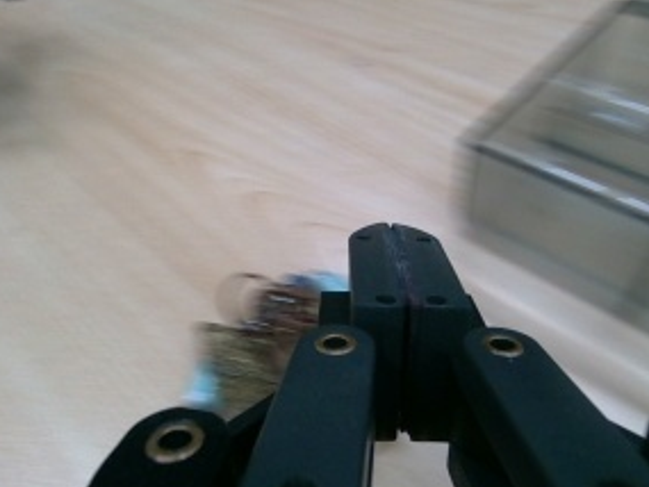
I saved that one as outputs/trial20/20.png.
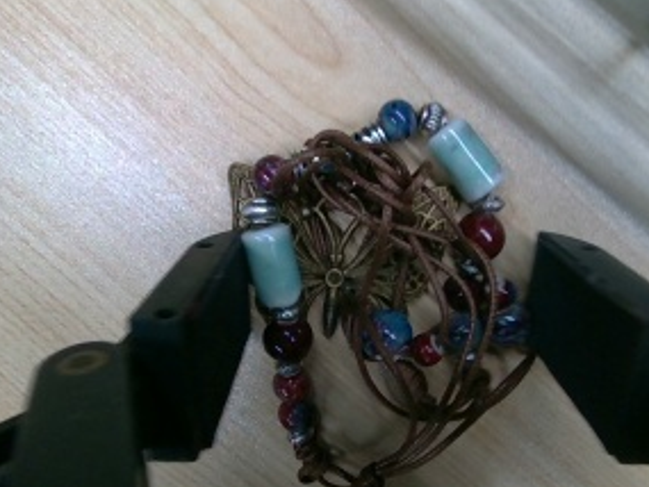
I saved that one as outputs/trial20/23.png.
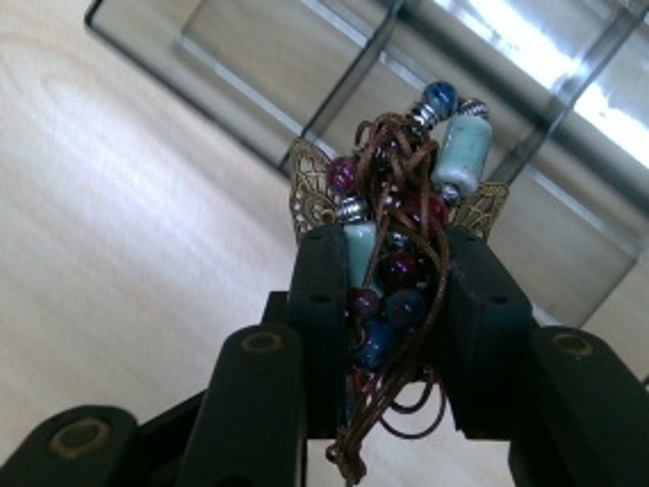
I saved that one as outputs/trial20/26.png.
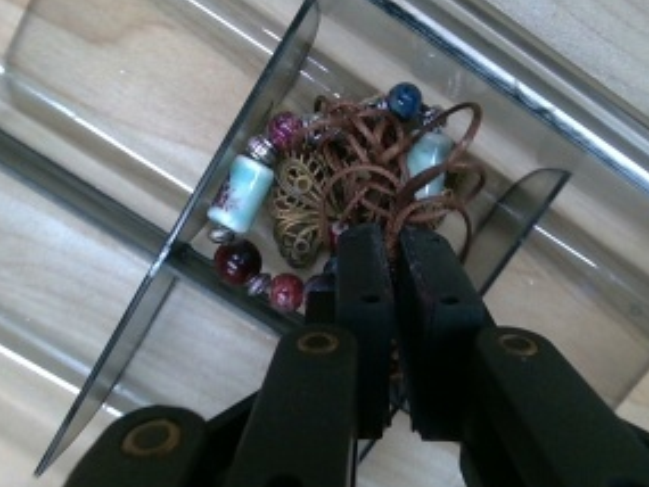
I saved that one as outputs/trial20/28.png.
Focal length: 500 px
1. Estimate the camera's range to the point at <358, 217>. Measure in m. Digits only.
0.103
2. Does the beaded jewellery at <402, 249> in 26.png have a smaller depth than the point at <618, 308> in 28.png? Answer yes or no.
yes
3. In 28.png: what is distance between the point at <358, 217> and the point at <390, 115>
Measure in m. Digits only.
0.022
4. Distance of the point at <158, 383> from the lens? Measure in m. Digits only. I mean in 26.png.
0.193
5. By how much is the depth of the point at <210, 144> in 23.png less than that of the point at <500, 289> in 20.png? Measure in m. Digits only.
0.058
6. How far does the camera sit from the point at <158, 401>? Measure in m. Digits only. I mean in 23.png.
0.066
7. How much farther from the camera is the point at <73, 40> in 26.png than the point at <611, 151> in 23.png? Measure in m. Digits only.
0.082
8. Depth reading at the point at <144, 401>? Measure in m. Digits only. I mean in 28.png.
0.139
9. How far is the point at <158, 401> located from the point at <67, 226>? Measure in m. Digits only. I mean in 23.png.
0.063
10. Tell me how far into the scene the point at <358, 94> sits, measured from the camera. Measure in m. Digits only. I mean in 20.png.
0.254
